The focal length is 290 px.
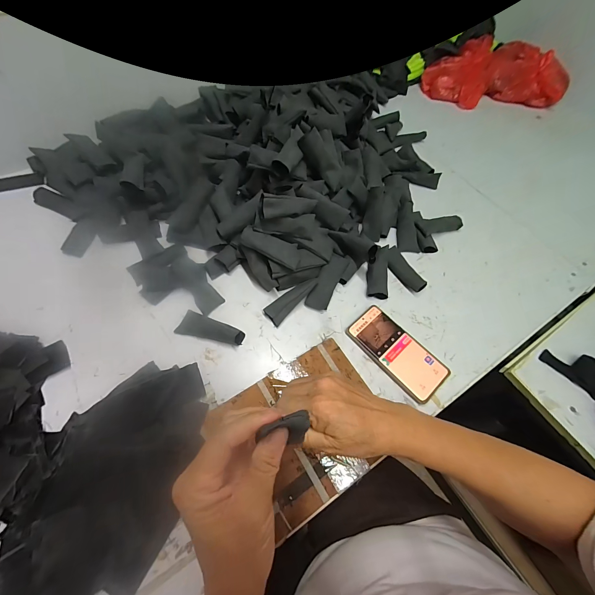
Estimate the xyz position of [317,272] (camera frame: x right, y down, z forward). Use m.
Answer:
(0.035, -0.046, 0.517)

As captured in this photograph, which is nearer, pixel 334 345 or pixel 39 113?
pixel 334 345

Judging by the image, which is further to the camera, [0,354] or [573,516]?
[0,354]

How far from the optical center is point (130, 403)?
40.4cm

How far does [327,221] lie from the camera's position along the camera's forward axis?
52.0cm

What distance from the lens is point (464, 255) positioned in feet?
1.894

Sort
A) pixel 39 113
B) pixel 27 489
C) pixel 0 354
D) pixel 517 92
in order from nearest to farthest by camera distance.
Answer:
pixel 27 489
pixel 0 354
pixel 517 92
pixel 39 113

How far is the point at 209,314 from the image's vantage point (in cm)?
48.4

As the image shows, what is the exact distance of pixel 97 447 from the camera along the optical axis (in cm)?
36.4

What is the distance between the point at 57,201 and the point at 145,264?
257mm

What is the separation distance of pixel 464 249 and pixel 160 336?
595mm

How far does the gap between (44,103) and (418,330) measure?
1406mm

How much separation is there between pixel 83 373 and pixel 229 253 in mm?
294

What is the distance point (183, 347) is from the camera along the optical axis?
0.463 m

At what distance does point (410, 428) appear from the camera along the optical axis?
25.5 cm

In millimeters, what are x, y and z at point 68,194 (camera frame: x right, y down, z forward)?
(-448, -201, 562)

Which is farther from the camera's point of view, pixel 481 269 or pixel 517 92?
pixel 517 92

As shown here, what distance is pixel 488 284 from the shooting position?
54.1cm

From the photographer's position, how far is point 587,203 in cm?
68.0

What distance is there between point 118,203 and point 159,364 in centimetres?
32.3

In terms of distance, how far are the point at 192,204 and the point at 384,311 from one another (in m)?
0.396

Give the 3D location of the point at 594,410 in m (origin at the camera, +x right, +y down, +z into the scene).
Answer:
(0.448, 0.171, 0.434)

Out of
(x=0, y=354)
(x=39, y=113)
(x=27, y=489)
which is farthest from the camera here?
(x=39, y=113)
